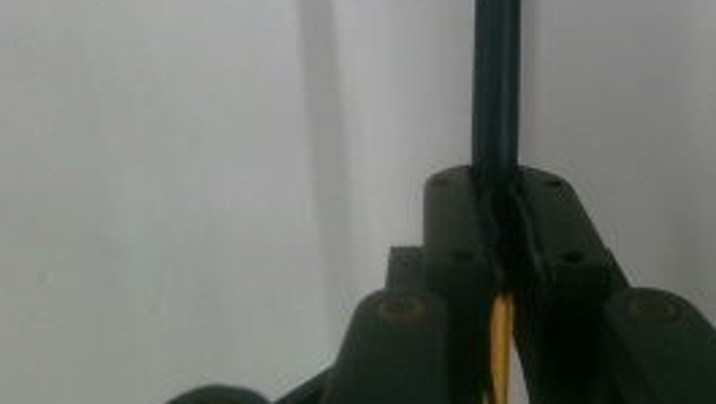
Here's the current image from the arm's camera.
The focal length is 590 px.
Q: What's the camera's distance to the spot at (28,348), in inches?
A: 6.6 inches.
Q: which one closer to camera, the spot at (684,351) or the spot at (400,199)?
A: The spot at (684,351).
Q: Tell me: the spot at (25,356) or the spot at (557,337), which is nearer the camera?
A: The spot at (557,337).
